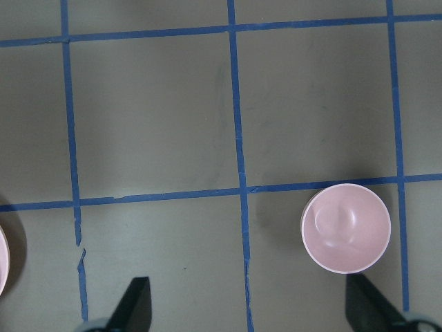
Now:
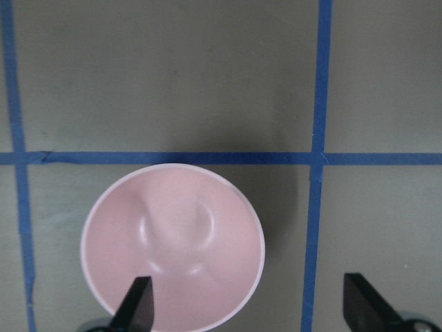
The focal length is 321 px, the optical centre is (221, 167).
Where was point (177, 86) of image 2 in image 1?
[324, 147]
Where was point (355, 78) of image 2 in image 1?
[415, 136]
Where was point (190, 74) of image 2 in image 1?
[331, 140]
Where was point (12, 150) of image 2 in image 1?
[239, 186]
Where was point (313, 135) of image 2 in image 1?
[397, 166]
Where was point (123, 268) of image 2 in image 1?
[308, 244]
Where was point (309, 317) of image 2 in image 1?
[406, 272]
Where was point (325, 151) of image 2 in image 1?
[404, 174]
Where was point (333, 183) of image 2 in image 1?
[411, 192]
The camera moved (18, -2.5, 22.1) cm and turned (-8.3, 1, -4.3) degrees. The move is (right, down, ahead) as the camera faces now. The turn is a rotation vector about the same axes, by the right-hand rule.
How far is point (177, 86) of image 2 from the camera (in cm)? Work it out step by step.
In image 1: (324, 147)
Lens distortion: small
With the camera's turn undone = (324, 147) rotated by (8.3, -1, 4.3) degrees = (323, 108)
Disparity in x = 323 - 177 = 146 px
Pixels from centre = 323 - 221 = 102 px
Depth = (focal length * move right - pixels from centre * move ahead) / disparity = (321 * 18 - 102 * 22.1) / 146 = (5778 - 2254.2) / 146 = 3523.8 / 146 = 24.1 cm
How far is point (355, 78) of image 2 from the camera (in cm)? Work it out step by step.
In image 1: (415, 136)
Lens distortion: small
With the camera's turn undone = (415, 136) rotated by (8.3, -1, 4.3) degrees = (415, 103)
Disparity in x = 415 - 355 = 60 px
Pixels from centre = 415 - 221 = 194 px
Depth = (focal length * move right - pixels from centre * move ahead) / disparity = (321 * 18 - 194 * 22.1) / 60 = (5778 - 4287.4) / 60 = 1490.6 / 60 = 24.8 cm
